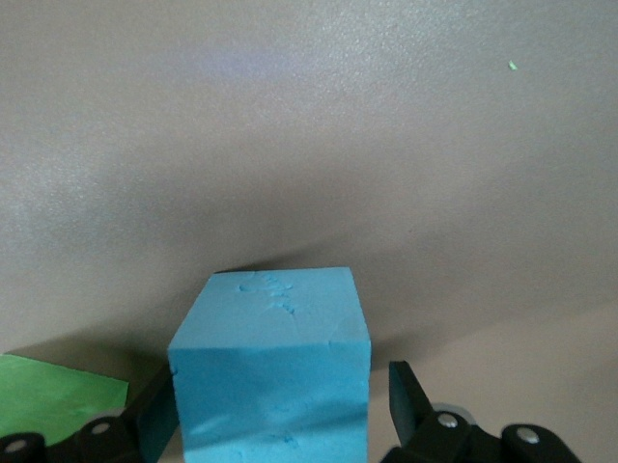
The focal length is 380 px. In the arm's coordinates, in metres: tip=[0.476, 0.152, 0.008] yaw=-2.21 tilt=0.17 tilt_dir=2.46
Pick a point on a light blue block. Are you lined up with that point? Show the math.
Light blue block: at (271, 381)
Spot straight below the gripper: (286, 368)
Offset right in the image ≈ -0.001 m
Offset up in the image ≈ 0.029 m (measured in the arm's xy plane; from this camera angle, the point appears below the landing spot)
Image right, in the arm's axes = (cos(yaw), sin(yaw)) = (cos(-2.21), sin(-2.21)) = (-0.597, -0.803)
Image up, in the arm's axes = (-sin(yaw), cos(yaw)) = (0.803, -0.597)
Move = offset right × image right + offset up × image up = -0.001 × (-0.597, -0.803) + 0.029 × (0.803, -0.597) = (0.024, -0.017) m
Target = tip + move = (0.476, 0.152) + (0.024, -0.017) = (0.500, 0.135) m
Distance to move = √(0.024² + (-0.017)²) = 0.029 m
Lined up (within 0.02 m)? 0.029 ≥ 0.02, so no
